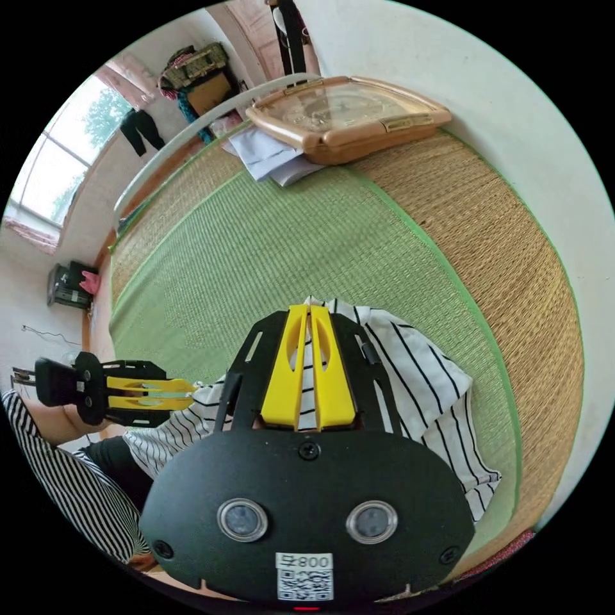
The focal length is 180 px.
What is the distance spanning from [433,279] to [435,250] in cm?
4.4

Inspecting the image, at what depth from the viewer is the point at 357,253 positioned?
0.746 ft

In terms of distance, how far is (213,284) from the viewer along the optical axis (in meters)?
0.266

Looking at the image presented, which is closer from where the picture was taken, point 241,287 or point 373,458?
point 373,458

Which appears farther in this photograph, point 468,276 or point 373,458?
point 468,276

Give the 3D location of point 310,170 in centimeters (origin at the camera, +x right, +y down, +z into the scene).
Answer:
(0.0, -24.5, 25.3)

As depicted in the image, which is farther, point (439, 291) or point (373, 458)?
point (439, 291)

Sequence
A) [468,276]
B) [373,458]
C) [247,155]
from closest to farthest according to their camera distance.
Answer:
[373,458], [468,276], [247,155]

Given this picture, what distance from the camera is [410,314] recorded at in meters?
0.204

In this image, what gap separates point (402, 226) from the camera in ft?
0.721

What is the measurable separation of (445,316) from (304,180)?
1.005 ft

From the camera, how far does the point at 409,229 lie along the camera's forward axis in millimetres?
217

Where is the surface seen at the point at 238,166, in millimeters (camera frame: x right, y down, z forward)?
(-161, -327, 302)

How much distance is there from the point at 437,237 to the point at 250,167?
1.141ft

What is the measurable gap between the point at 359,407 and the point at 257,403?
0.129ft

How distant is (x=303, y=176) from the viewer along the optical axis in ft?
0.862

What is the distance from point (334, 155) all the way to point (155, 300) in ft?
1.448

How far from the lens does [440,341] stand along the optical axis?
191 mm

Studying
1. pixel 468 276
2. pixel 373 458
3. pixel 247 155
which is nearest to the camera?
pixel 373 458

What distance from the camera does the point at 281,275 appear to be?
244mm

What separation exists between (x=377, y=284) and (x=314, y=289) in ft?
0.267

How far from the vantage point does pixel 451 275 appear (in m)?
0.197

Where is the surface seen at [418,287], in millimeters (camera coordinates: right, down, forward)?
(139, -32, 206)
